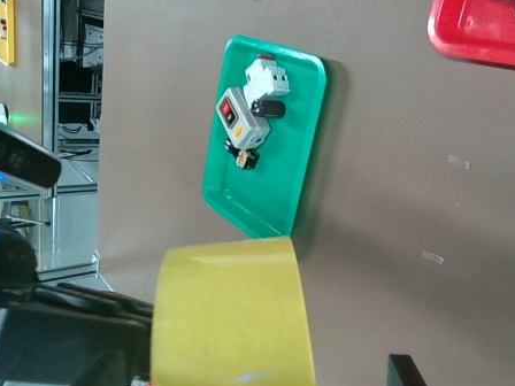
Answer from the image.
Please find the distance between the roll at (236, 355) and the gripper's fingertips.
About 1.3 inches from the roll at (236, 355).
